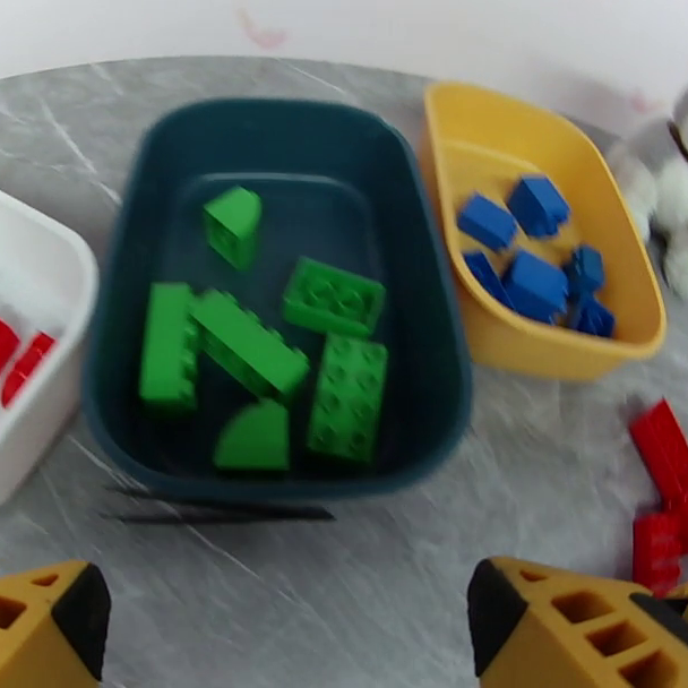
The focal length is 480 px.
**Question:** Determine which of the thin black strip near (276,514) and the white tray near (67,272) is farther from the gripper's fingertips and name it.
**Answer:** The white tray

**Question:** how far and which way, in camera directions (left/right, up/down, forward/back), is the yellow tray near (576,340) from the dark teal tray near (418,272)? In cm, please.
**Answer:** Right 7.7cm; down 3.6cm; back 3.7cm

